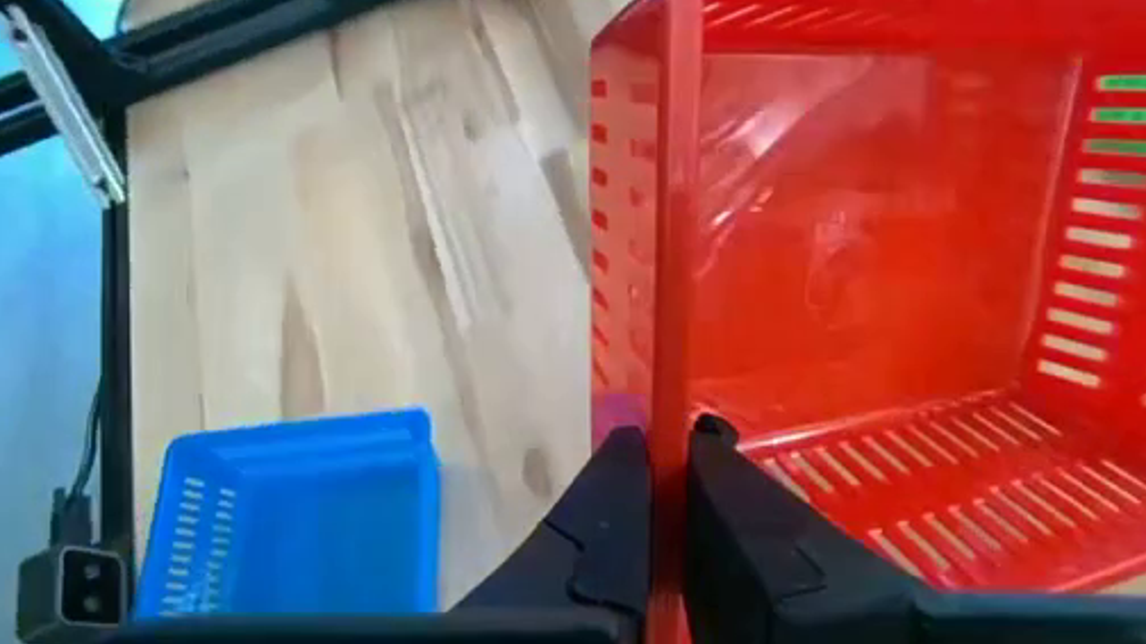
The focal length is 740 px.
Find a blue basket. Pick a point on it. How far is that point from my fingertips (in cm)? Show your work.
Where the fingertips would meet: at (654, 460), depth ≈ 10.9 cm
Blue basket: at (296, 510), depth ≈ 44.0 cm
Forward = object depth - fingertip depth = 44.0 - 10.9 = 33.1 cm
Right of the fingertips ≈ -18.2 cm
Down from the fingertips ≈ 8.7 cm
Total distance = √(forward² + right² + down²) = √(33.1² + (-18.2)² + 8.7²) = 38.8 cm
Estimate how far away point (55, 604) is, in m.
0.385
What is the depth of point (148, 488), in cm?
46.6
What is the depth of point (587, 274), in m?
0.479
